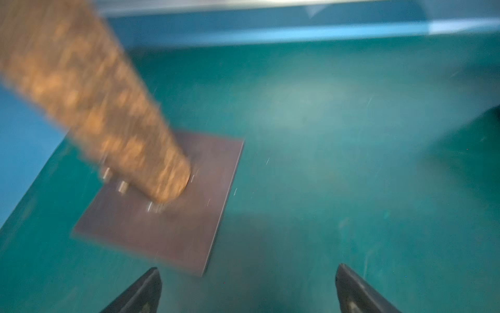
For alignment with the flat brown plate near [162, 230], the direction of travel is left.
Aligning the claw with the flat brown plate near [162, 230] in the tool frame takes 3.2 inches left and 1.6 inches down.
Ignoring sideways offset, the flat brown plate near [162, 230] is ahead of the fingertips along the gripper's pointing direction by 2.4 inches.
